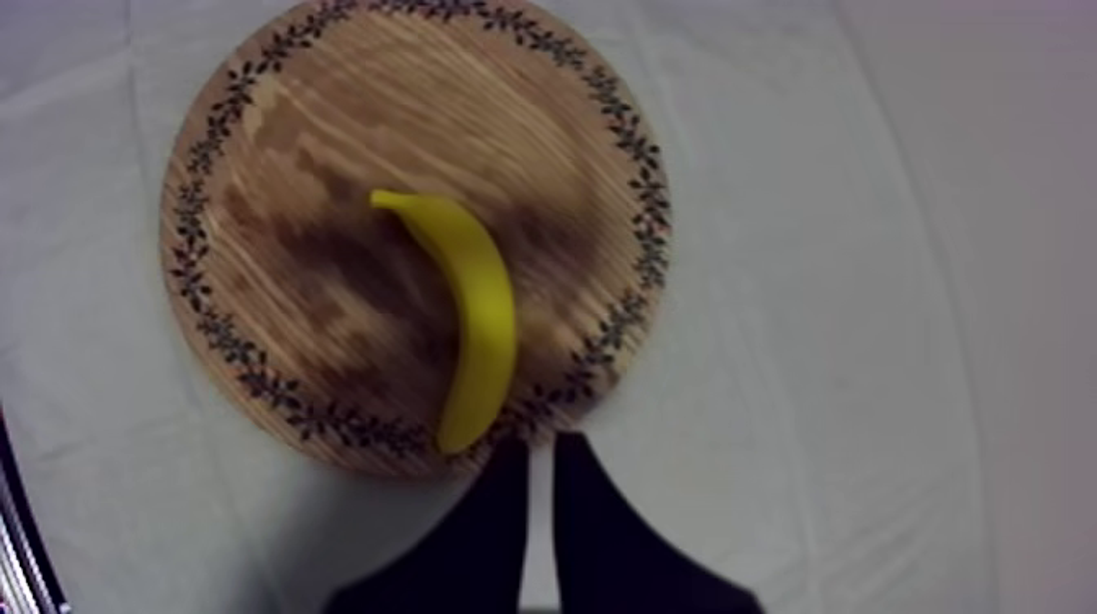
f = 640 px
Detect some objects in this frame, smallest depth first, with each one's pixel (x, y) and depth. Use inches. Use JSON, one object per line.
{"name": "yellow banana", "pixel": [466, 252], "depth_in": 12.8}
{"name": "round wooden board", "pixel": [312, 309], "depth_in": 13.0}

